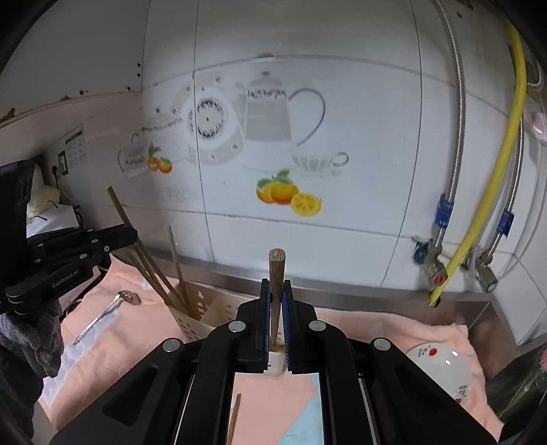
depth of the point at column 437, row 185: 9.3 in
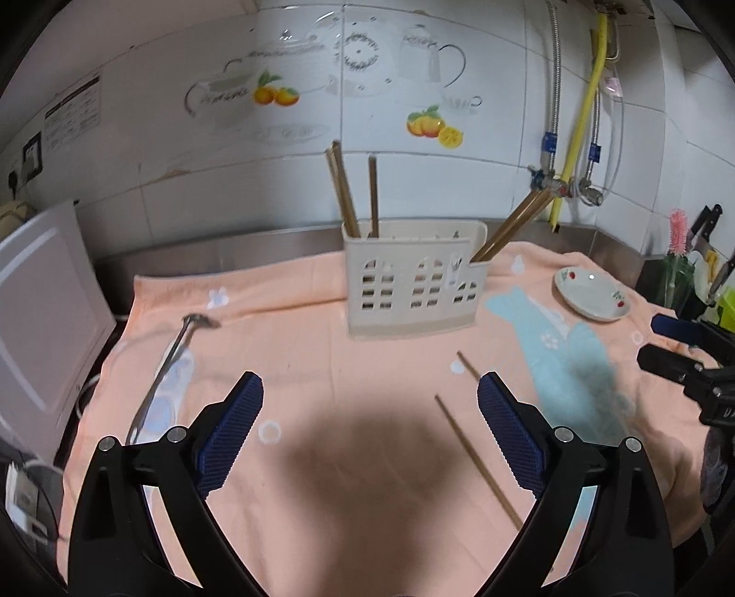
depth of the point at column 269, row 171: 14.4 in
